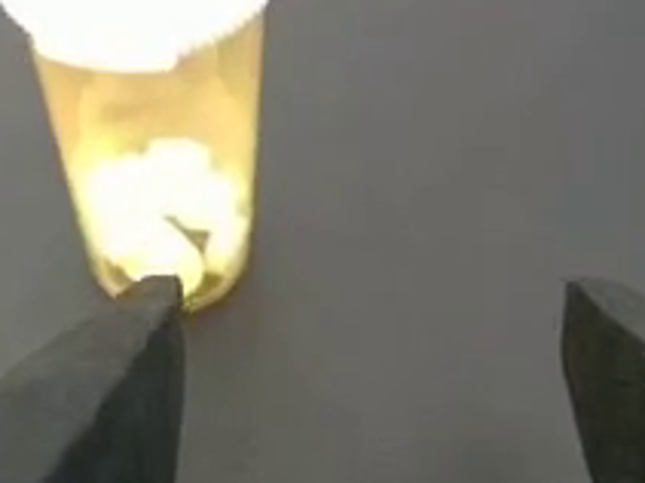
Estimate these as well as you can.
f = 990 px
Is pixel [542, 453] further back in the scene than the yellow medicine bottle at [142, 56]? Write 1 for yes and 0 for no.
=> 1
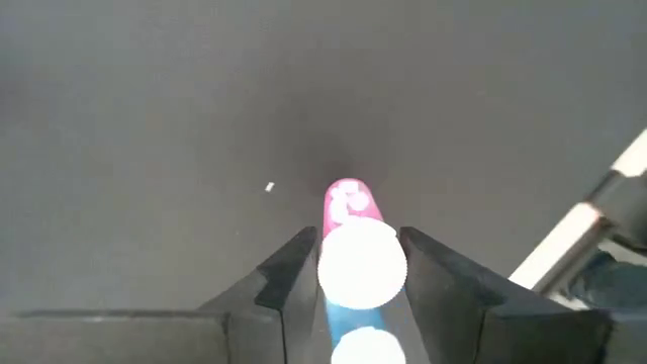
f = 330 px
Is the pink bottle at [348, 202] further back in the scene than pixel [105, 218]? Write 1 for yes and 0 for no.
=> 0
